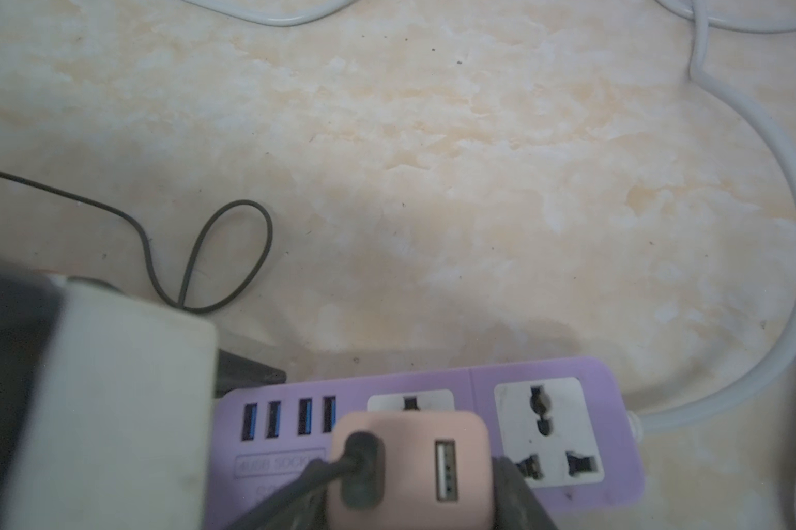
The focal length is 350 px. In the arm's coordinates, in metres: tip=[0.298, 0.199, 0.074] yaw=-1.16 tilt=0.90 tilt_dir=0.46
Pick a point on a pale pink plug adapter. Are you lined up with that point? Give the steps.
Pale pink plug adapter: pixel (439, 463)
Where the gripper would land, going straight down: (410, 458)
Gap right in the image ≈ 0.007 m
Gap up in the image ≈ 0.000 m
Image right, in the arm's axes = (cos(yaw), sin(yaw)) = (cos(-1.16), sin(-1.16)) = (0.399, -0.917)
Image up, in the arm's axes = (-sin(yaw), cos(yaw)) = (0.917, 0.399)
Move = gap right × image right + gap up × image up = 0.007 × (0.399, -0.917) + 0.000 × (0.917, 0.399) = (0.003, -0.006) m
Goal = tip + move = (0.298, 0.199) + (0.003, -0.006) = (0.301, 0.193) m
Distance to move = √(0.003² + (-0.006)²) = 0.007 m
Lined up (within 0.02 m)? 0.007 < 0.02, so yes
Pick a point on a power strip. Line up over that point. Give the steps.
Power strip: pixel (549, 407)
Where the gripper would land, going straight down: (410, 458)
Gap right in the image ≈ 0.046 m
Gap up in the image ≈ 0.014 m
Image right, in the arm's axes = (cos(yaw), sin(yaw)) = (cos(-1.16), sin(-1.16)) = (0.399, -0.917)
Image up, in the arm's axes = (-sin(yaw), cos(yaw)) = (0.917, 0.399)
Move = gap right × image right + gap up × image up = 0.046 × (0.399, -0.917) + 0.014 × (0.917, 0.399) = (0.031, -0.037) m
Goal = tip + move = (0.298, 0.199) + (0.031, -0.037) = (0.329, 0.162) m
Distance to move = √(0.031² + (-0.037)²) = 0.048 m
Already lined up (within 0.02 m)? 0.048 ≥ 0.02, so no
